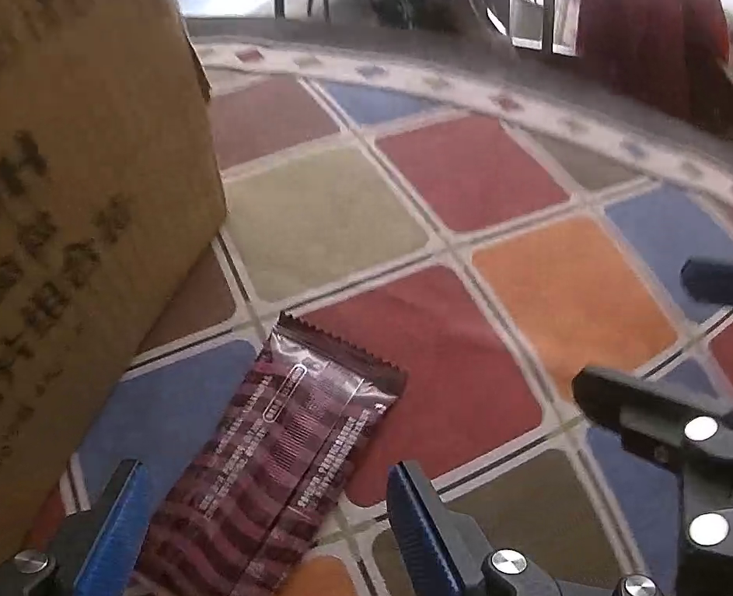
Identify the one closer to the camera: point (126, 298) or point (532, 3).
Point (126, 298)
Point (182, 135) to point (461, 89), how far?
16.7 centimeters
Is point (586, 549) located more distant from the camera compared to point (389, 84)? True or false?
False
